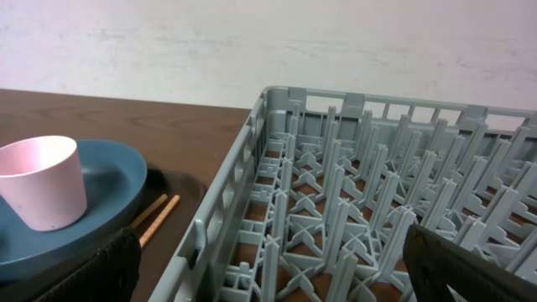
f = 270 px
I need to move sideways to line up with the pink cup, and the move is 21.2 centimetres left.
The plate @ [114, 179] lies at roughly 37.0 centimetres from the camera.
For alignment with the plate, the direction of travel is left.
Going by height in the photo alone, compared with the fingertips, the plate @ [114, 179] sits higher.
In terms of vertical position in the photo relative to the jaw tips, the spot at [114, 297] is further down.
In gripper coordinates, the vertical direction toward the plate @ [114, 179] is down.
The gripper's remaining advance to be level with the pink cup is 14.6 centimetres.
